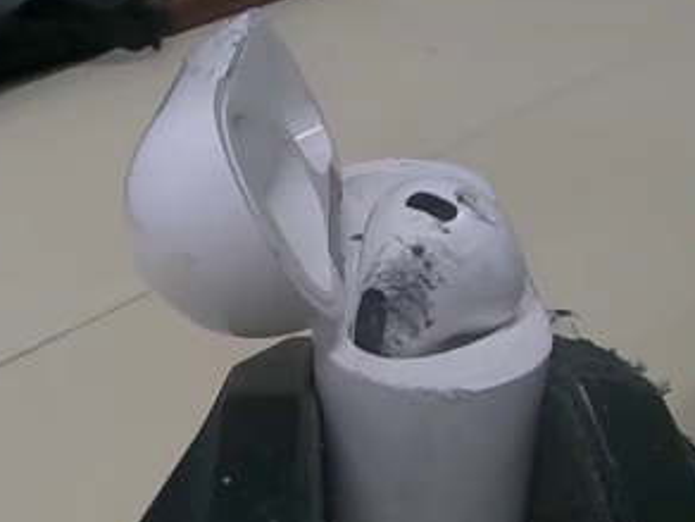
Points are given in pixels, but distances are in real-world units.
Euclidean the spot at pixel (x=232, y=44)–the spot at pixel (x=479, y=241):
3 cm
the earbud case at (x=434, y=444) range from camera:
7 cm
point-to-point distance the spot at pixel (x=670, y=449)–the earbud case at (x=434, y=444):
2 cm
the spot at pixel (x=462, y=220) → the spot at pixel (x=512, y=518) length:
3 cm
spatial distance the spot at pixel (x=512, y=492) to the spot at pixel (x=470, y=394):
1 cm
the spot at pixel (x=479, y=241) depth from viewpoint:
8 cm
